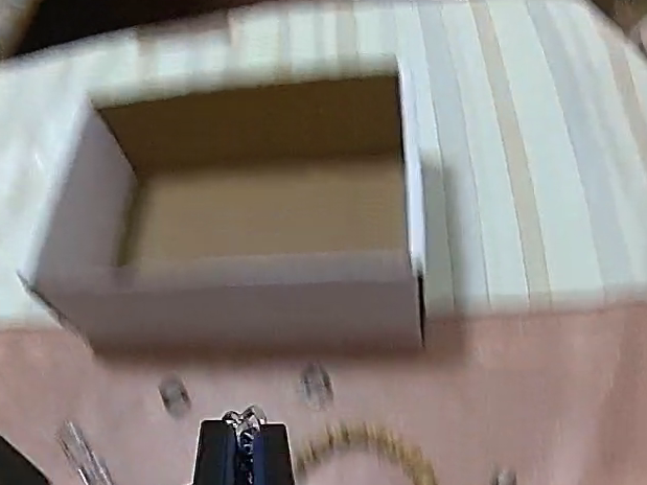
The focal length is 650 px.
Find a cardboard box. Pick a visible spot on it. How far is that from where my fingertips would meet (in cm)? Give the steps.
Where the fingertips would meet: at (246, 454), depth: about 12.9 cm
Cardboard box: at (231, 220), depth: about 36.0 cm
Forward = object depth - fingertip depth = 36.0 - 12.9 = 23.1 cm
Right of the fingertips: about -0.7 cm
Down from the fingertips: about -6.8 cm
Straight-line distance = sqrt(forward^2 + right^2 + down^2) = sqrt(23.1^2 + (-0.7)^2 + (-6.8)^2) = 24.1 cm
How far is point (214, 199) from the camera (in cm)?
37.1
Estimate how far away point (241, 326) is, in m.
0.306
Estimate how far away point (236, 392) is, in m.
0.307
